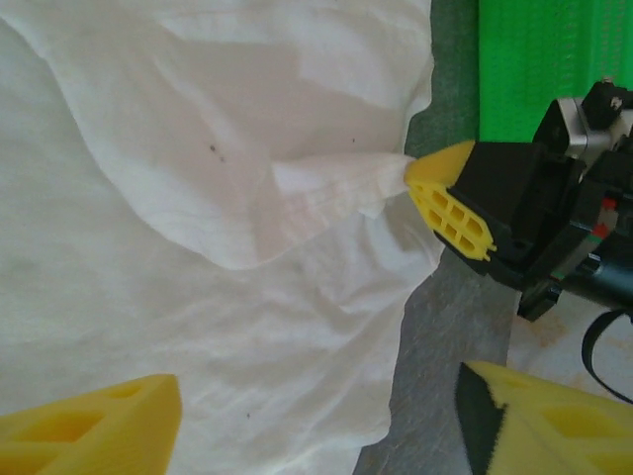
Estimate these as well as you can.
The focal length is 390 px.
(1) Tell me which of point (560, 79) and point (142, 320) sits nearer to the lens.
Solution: Point (142, 320)
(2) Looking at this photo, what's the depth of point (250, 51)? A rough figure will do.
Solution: Approximately 19 cm
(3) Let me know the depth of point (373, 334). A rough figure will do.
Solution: Approximately 29 cm
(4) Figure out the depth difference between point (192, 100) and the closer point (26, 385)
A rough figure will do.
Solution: Approximately 3 cm
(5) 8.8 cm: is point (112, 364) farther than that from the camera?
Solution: Yes
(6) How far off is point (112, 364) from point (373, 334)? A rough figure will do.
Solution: Approximately 19 cm
